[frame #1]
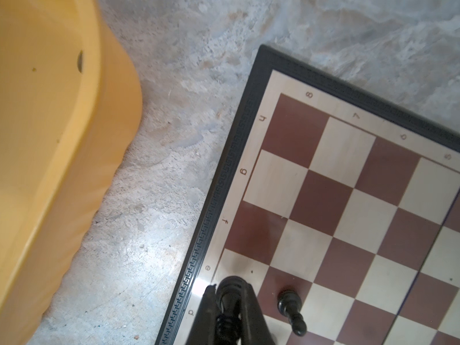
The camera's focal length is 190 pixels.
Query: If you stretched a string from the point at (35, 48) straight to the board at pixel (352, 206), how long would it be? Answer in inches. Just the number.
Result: 8.5
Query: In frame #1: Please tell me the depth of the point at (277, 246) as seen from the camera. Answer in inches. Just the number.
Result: 4.8
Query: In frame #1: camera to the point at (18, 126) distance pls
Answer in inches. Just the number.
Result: 5.0
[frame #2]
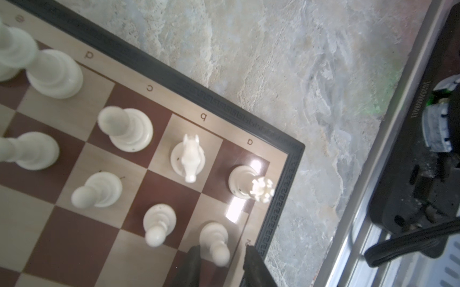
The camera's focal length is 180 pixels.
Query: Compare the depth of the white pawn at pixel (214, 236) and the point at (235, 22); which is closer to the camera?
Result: white pawn at pixel (214, 236)
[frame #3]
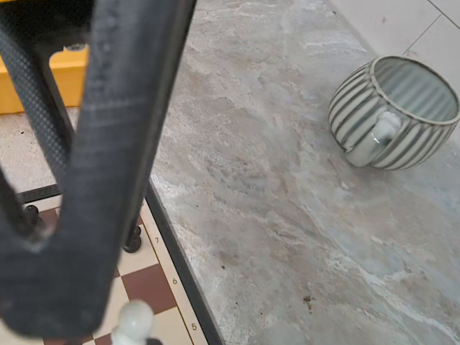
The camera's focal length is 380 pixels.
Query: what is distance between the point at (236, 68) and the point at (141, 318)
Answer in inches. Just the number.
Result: 16.2
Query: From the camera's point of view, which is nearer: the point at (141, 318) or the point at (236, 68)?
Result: point at (141, 318)
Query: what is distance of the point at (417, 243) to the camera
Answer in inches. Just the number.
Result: 16.9
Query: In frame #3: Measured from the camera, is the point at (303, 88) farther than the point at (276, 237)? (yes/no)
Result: yes
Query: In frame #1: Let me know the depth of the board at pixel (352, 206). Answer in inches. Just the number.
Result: 4.8
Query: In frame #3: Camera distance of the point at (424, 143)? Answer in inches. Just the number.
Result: 16.3
